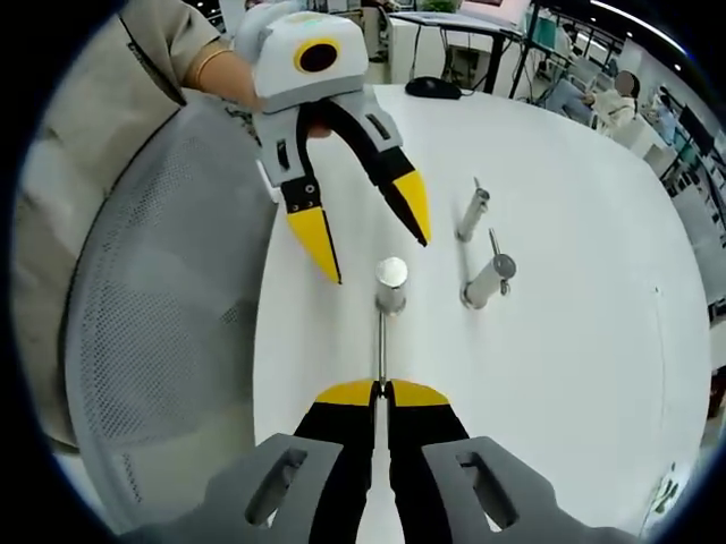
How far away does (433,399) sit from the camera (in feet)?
0.285

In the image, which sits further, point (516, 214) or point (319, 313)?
point (516, 214)

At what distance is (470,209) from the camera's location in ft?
0.623

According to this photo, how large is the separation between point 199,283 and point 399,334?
0.199 m

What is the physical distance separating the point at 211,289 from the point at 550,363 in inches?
13.52

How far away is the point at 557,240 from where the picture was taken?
0.226 metres

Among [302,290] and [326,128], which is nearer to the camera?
[326,128]

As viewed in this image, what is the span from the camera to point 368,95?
141 millimetres

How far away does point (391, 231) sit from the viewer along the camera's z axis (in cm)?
23.3

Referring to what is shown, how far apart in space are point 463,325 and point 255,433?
0.208 meters

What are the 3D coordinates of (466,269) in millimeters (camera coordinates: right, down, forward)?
(85, -7, 215)

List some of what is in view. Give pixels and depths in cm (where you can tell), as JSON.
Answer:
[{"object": "cotter pin", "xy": [381, 339]}, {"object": "grey mesh chair", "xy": [148, 339]}, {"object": "bare pin", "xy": [390, 285], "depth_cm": 14.2}]

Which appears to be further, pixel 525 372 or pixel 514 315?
pixel 514 315

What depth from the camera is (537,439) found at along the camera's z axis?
0.145 metres

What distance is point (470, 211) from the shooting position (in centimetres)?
19.2

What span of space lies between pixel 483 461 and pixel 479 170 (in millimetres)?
310

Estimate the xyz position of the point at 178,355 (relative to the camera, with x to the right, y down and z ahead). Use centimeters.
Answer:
(-18.3, 7.3, 15.8)

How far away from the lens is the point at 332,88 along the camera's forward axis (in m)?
0.126
